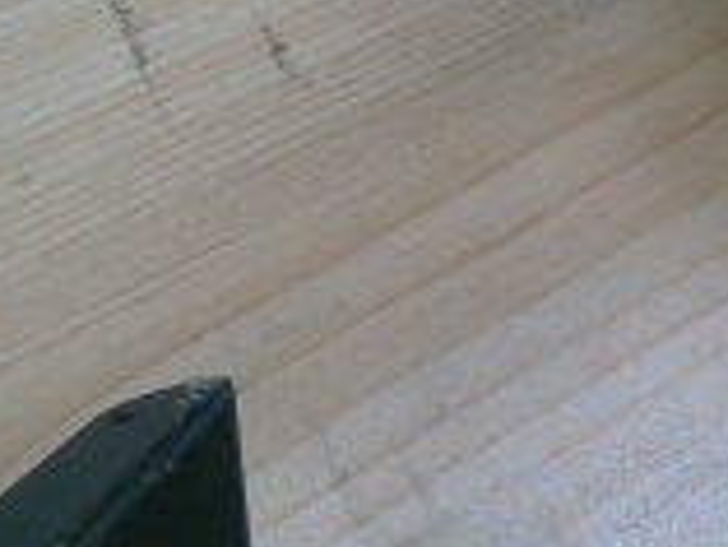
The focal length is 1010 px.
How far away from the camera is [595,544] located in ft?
0.401

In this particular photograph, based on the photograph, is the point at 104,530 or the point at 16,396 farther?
the point at 16,396

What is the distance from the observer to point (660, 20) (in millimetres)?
160

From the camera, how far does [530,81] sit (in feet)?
0.524

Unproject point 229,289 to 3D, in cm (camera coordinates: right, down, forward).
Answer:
(-1.9, 0.3, 15.5)

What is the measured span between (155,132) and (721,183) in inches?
3.54

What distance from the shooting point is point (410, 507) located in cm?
13.1

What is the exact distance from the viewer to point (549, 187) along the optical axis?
0.149m

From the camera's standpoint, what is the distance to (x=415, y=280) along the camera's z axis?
0.483 feet

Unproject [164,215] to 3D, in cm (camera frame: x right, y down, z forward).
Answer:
(-3.0, -0.9, 16.4)

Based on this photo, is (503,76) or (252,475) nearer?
(252,475)

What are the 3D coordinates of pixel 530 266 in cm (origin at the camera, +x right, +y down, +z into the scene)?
(2.4, -0.1, 14.4)

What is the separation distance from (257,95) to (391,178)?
0.029m

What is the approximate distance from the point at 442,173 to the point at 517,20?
31mm

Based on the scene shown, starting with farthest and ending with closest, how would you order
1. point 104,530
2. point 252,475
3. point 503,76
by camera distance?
1. point 503,76
2. point 252,475
3. point 104,530

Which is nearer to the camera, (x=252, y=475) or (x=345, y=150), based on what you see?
(x=252, y=475)

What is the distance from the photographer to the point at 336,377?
0.143 meters

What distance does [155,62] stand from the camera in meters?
0.180

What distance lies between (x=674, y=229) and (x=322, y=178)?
55 millimetres

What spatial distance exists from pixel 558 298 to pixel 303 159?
4.7 centimetres

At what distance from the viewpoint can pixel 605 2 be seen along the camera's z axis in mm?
164

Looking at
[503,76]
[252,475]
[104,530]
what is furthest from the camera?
[503,76]
